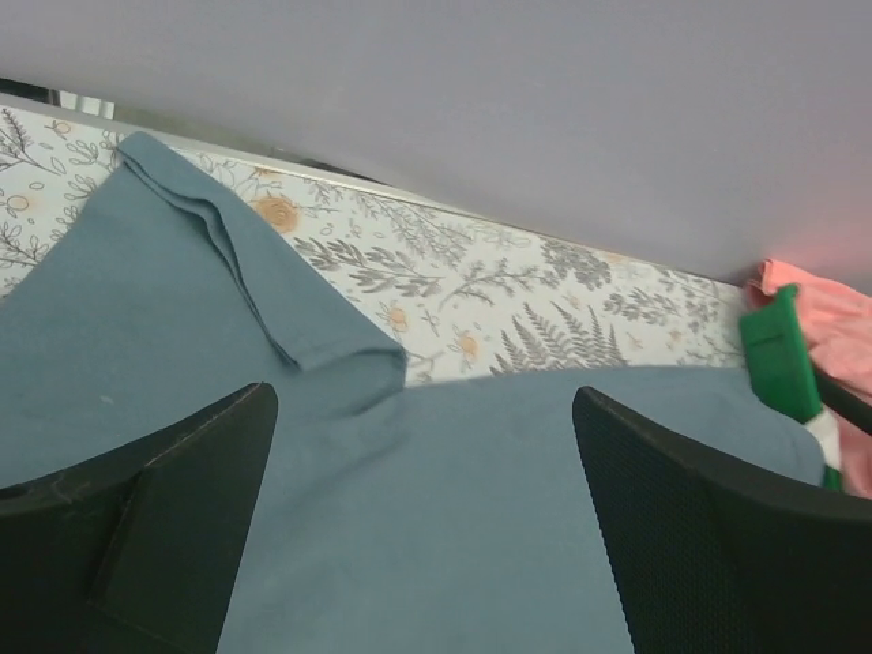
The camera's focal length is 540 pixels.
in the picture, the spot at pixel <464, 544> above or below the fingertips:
below
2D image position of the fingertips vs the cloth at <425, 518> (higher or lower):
higher
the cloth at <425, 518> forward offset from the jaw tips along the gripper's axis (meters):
0.039
